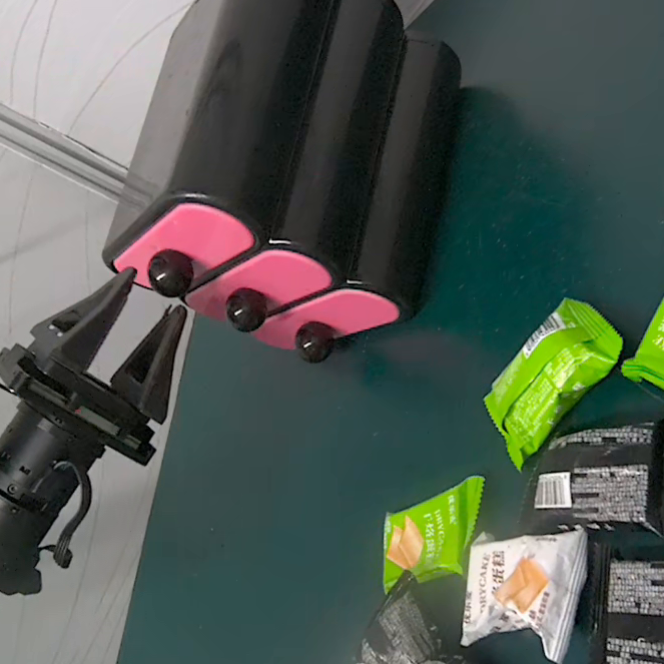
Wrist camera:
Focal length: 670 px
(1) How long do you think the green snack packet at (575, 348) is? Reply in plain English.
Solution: The estimate for the length of the green snack packet at (575, 348) is 7.5 centimetres.
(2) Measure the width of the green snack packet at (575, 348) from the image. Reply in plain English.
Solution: Measured across, the green snack packet at (575, 348) comes to 3.7 centimetres.
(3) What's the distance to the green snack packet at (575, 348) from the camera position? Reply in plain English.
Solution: From the lens, the green snack packet at (575, 348) is about 33.1 centimetres away.
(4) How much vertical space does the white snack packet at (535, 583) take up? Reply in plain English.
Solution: As it sits, the white snack packet at (535, 583) is 2.3 centimetres tall.
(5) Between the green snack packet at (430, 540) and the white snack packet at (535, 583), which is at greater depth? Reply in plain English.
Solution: Comparing the white snack packet at (535, 583) and the green snack packet at (430, 540), the more distant object is the green snack packet.
